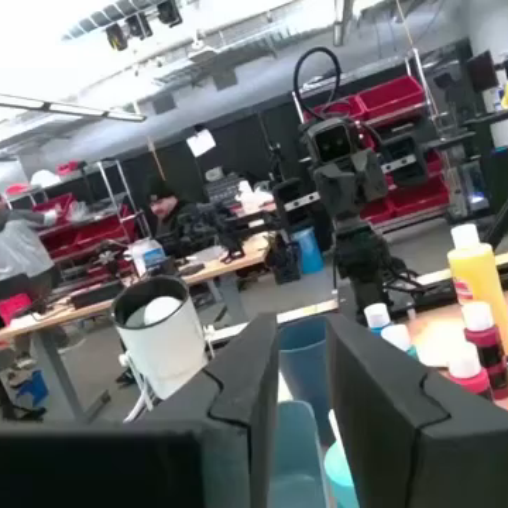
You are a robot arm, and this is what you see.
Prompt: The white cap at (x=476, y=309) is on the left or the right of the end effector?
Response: Right

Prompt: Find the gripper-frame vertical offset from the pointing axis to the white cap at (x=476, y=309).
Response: Down 5.9 in

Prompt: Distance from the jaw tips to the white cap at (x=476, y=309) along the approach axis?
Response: Roughly 12.5 in

